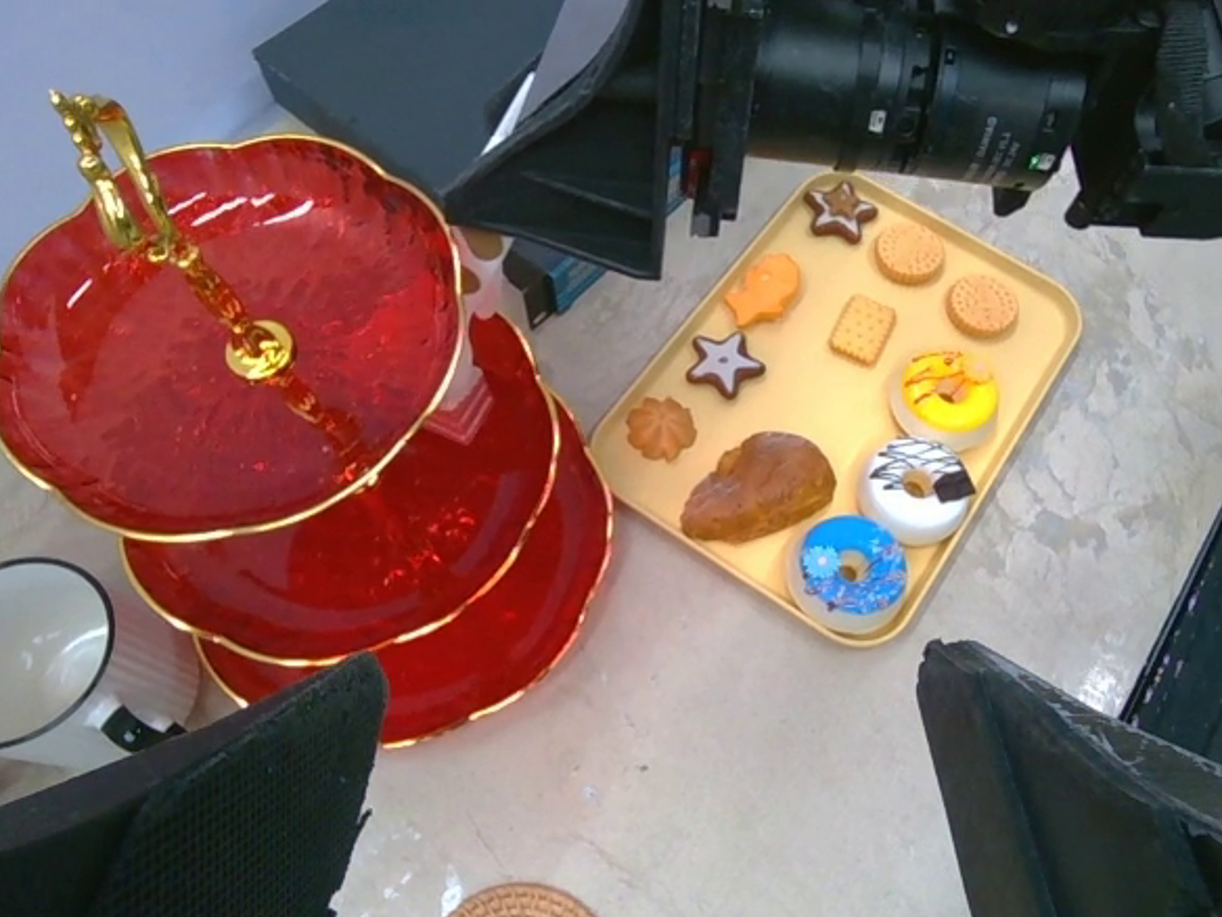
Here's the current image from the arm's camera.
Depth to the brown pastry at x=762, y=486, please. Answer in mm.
Looks like 535 mm.
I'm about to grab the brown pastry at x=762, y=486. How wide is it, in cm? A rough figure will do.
About 6 cm, judging by the image.
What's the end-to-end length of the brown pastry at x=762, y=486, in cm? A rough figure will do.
Looks like 10 cm.
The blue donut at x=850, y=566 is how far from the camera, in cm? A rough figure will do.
Looks like 52 cm.
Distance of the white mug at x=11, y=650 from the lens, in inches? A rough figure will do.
About 18 in.
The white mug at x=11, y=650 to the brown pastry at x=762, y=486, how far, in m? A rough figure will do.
Straight line: 0.40 m.
